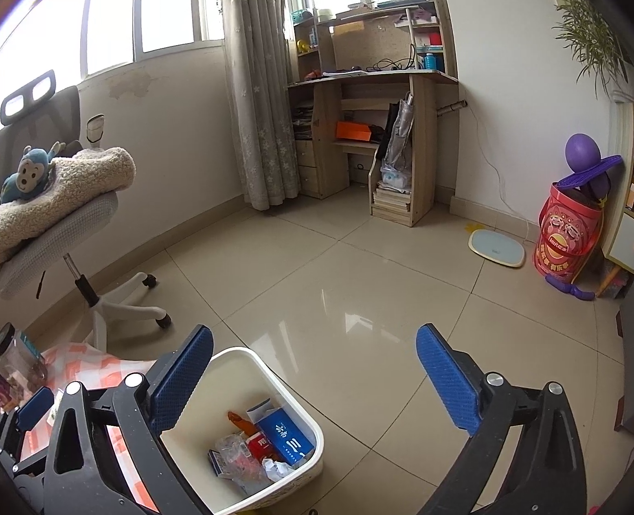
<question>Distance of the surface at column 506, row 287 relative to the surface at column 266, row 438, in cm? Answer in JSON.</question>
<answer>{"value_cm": 88.8}</answer>
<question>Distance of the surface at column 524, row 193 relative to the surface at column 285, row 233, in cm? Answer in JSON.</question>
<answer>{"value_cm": 118.7}</answer>
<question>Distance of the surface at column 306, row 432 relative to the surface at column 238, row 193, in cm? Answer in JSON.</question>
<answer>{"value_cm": 140.3}</answer>
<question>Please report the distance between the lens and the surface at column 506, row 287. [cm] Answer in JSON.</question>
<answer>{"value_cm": 72.2}</answer>
